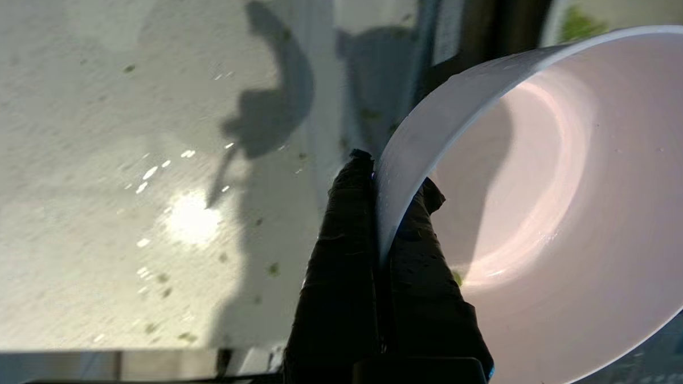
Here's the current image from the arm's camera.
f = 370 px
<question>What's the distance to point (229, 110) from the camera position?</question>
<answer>About 33.0 cm from the camera.</answer>
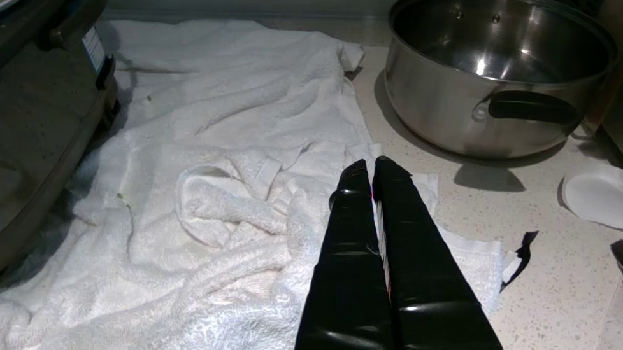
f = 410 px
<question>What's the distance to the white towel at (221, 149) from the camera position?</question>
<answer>About 44.1 cm from the camera.</answer>
